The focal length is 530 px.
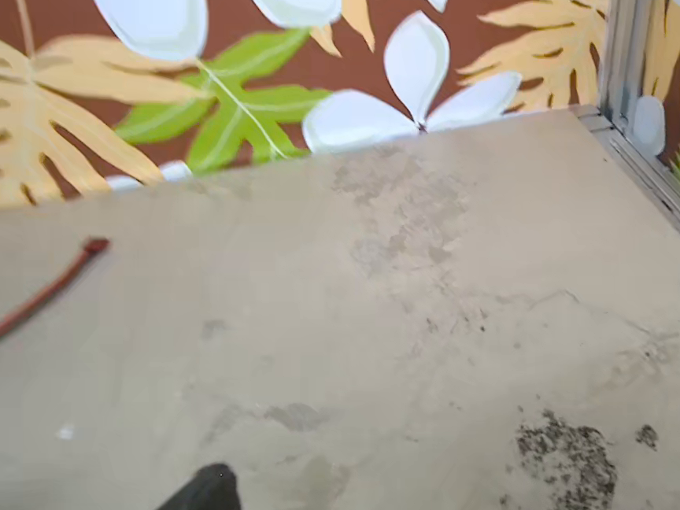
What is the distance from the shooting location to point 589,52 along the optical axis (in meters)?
0.509

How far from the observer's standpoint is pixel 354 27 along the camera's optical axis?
48.7 centimetres

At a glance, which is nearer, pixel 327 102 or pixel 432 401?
pixel 432 401

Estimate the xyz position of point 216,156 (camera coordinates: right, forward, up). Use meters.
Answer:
(-0.110, 0.562, 0.091)

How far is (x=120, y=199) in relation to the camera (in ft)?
1.720

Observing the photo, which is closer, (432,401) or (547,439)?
(547,439)

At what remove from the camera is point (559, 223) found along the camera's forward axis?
39.0cm

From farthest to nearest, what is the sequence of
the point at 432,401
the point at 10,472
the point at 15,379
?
1. the point at 15,379
2. the point at 10,472
3. the point at 432,401

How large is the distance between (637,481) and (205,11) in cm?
45.5

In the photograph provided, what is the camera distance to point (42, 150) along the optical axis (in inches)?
21.58

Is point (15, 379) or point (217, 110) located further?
point (217, 110)

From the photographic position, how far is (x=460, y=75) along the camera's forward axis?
52.1 cm

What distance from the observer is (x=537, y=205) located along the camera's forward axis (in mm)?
411

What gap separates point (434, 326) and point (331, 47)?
0.277 metres

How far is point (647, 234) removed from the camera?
363 mm

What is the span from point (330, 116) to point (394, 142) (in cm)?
7.0

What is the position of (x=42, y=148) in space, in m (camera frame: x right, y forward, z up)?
(-0.242, 0.547, 0.091)

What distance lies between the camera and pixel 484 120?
1.818ft

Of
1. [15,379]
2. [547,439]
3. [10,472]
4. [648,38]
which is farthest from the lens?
[648,38]

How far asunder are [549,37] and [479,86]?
8.8 centimetres

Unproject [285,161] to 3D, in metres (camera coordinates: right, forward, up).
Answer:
(-0.045, 0.526, 0.083)

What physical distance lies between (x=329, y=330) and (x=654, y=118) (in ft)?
1.294

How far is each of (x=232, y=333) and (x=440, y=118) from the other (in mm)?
295
